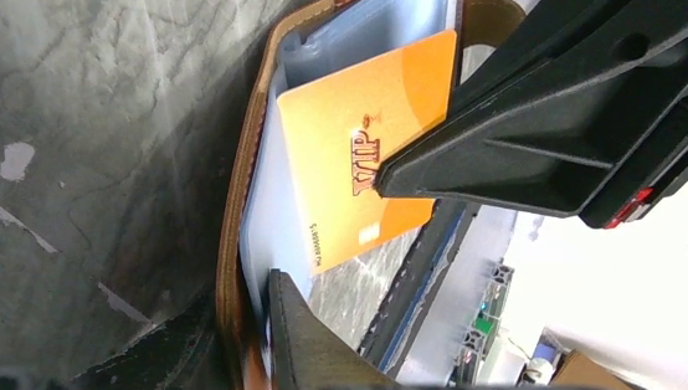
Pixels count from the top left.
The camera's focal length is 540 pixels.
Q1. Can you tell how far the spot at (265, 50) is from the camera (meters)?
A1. 0.142 m

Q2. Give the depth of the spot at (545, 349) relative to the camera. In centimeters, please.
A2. 249.6 cm

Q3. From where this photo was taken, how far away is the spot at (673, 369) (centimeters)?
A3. 224.1 cm

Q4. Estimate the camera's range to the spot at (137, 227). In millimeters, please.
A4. 120 mm

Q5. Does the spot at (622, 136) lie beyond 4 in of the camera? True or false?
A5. True

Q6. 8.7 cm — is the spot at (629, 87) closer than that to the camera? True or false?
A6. False

